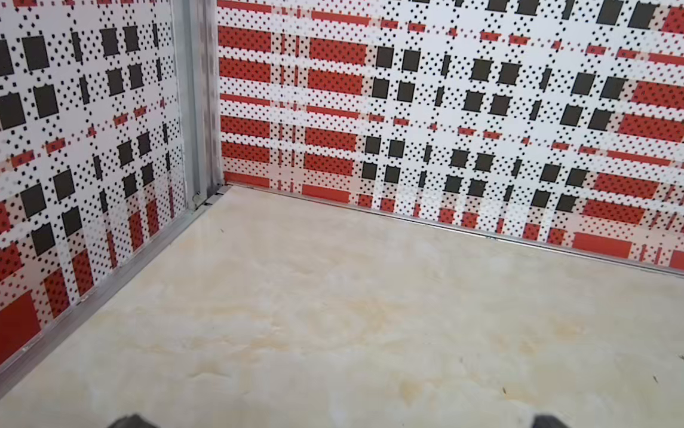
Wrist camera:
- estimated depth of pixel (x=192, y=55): 48.4 cm.
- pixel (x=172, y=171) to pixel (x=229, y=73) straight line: 13.9 cm.
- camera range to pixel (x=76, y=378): 26.6 cm.
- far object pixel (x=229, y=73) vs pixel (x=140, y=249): Pixel (x=229, y=73).
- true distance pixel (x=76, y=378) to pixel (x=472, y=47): 46.5 cm.
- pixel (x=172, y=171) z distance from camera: 48.9 cm.
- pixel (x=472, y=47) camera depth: 45.1 cm.
